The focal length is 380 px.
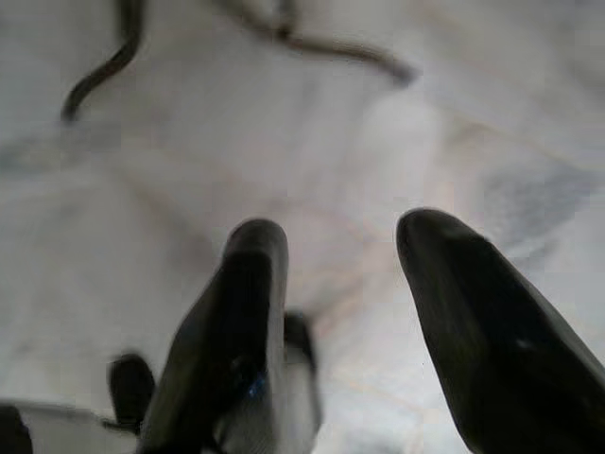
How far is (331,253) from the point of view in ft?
2.11

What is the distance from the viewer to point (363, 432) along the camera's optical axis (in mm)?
603

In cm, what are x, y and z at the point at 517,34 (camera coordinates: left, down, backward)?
(-45.9, -40.3, -80.7)

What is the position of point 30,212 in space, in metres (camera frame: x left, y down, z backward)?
(0.561, -0.023, -0.781)

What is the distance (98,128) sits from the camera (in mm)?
796

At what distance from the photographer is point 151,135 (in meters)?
0.79

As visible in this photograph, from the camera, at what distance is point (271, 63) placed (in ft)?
2.57

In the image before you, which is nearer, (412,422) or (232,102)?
(412,422)

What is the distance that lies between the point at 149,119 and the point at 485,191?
26.29 inches

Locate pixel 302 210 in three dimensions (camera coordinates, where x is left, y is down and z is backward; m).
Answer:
(-0.001, -0.022, -0.662)

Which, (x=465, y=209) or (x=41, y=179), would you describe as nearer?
(x=465, y=209)

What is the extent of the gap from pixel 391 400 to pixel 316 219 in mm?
316

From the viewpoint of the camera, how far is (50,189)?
30.92 inches

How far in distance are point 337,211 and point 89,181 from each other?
520 mm

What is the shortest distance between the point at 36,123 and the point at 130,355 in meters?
0.55

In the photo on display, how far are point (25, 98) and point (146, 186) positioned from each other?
0.35 m

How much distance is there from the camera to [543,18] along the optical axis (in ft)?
2.69

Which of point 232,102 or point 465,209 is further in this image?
point 232,102

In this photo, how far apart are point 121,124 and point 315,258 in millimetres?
505

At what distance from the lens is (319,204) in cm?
65.9

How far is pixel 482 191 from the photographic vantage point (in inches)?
25.34
